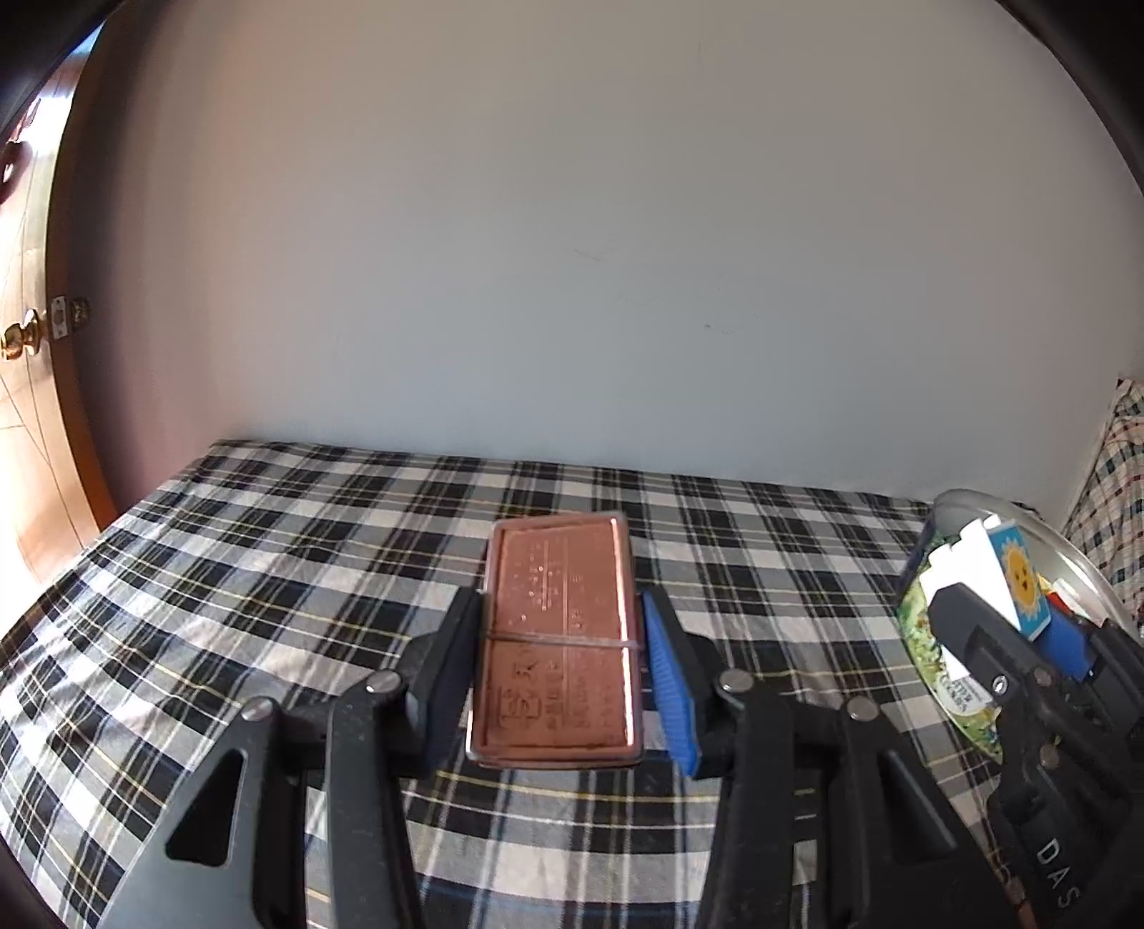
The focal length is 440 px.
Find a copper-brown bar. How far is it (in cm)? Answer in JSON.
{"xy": [558, 675], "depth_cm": 9.8}
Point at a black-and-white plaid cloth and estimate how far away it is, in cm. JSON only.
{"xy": [284, 572], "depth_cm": 23.2}
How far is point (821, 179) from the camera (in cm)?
25.0
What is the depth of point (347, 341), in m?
0.354
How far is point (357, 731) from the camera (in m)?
0.062
